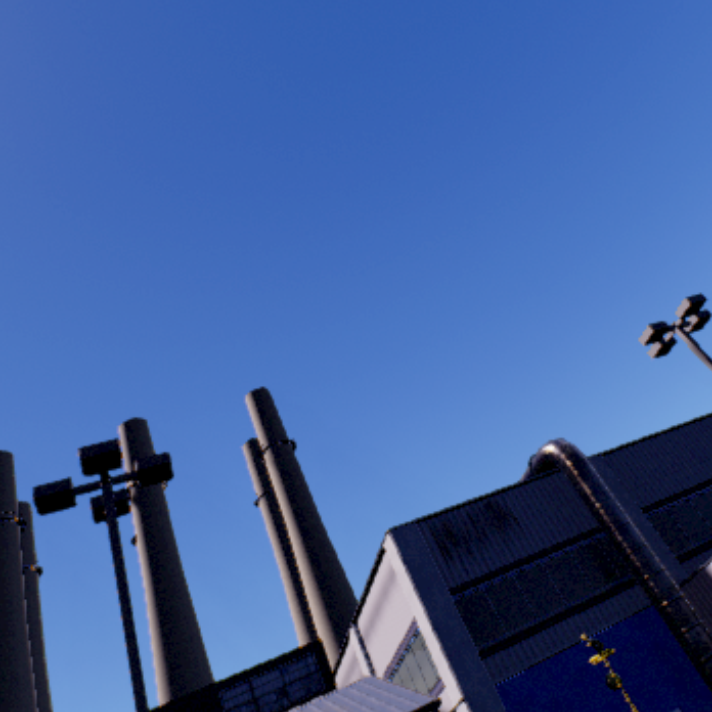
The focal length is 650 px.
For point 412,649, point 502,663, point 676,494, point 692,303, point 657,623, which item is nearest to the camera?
point 692,303

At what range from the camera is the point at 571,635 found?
68.9 ft

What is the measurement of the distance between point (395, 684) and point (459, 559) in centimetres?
548

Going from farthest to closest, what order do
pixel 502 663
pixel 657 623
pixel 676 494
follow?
1. pixel 676 494
2. pixel 657 623
3. pixel 502 663

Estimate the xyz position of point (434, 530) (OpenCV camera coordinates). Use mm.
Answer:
(2665, 5565, 22480)

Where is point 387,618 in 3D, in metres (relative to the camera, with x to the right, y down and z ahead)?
(1.21, 8.99, 24.52)

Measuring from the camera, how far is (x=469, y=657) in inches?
786

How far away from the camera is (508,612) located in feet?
69.8

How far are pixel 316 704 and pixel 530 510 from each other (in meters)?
10.2

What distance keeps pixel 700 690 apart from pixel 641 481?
6.78 m

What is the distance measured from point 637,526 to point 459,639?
25.6ft

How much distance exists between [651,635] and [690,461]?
744 cm

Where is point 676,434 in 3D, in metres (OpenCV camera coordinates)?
(12.98, 3.02, 26.54)

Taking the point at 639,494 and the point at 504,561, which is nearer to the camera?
the point at 504,561

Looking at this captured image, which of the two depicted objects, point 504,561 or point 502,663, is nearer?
point 502,663

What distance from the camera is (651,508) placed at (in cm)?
2420

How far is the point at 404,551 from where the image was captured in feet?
71.0

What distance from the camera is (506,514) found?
23216 mm

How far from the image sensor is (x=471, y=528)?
22707 mm

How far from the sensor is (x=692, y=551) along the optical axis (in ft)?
76.6

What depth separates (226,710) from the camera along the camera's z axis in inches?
1108

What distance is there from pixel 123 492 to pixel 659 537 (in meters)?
18.2
